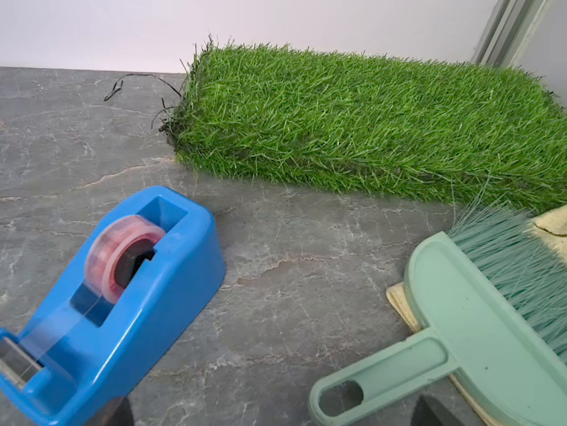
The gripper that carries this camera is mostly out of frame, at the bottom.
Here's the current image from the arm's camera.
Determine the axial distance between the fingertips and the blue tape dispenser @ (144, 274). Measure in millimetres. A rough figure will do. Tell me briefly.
71 mm forward.
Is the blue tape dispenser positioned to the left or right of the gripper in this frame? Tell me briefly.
Hmm, left.
